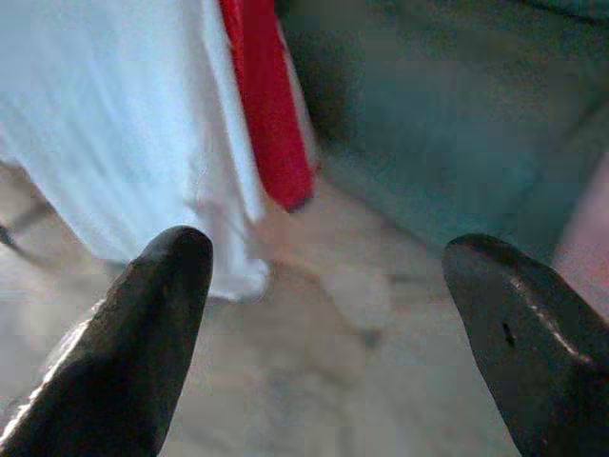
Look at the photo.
Distance of point (353, 238) from the lens?
Options: 48 inches | 34 inches | 24 inches
Answer: 34 inches
Going by depth from the camera, is point (168, 394) the nearer one relative to point (203, 264)?
Options: Yes | No
Answer: Yes
Calculate the distance from point (353, 238) to point (498, 358).
Options: 31 inches | 64 inches | 45 inches
Answer: 31 inches
